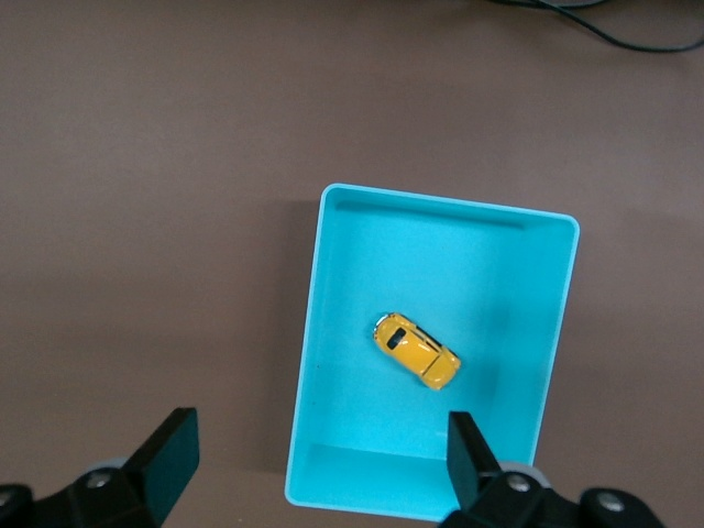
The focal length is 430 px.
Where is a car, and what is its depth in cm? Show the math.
Pixel: (399, 338)
Endpoints: (378, 320), (452, 378)
Apparent span = sqrt((452 - 378)^2 + (378 - 320)^2) = 94 px
Real span: about 10.4 cm
Depth = focal length * real span / apparent span = 430 * 10.4 / 94 = 47.6 cm
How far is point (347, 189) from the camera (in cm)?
39.4
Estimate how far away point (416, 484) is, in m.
0.456
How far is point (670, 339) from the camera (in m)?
0.506
